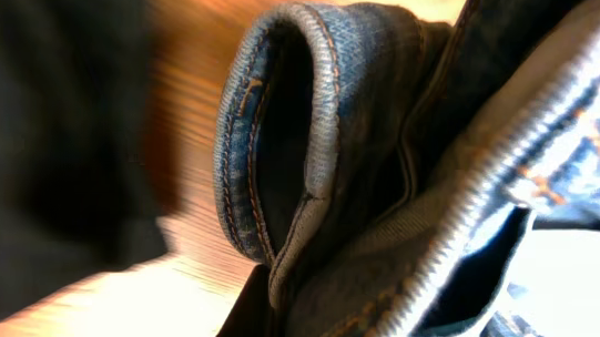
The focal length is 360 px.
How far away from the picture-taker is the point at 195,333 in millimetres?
270

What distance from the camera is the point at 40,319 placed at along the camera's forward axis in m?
0.24

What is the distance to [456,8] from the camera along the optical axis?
24.4 centimetres

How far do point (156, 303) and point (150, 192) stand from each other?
86 millimetres

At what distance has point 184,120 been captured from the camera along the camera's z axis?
230 mm

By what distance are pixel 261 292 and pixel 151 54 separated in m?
0.19

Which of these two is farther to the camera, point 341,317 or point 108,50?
point 108,50

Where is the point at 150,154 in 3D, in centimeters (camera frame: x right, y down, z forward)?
(-9.8, -0.9, 23.1)

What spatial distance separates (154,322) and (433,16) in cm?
29.2

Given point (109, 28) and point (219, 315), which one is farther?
point (219, 315)

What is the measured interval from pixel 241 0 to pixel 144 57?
69 millimetres

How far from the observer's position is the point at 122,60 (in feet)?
0.68

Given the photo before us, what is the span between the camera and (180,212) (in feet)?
0.80

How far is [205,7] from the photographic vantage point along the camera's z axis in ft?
0.71

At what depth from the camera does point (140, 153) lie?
0.23 meters

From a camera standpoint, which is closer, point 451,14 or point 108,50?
point 108,50

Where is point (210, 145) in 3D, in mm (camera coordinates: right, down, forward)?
(-60, -15, 237)
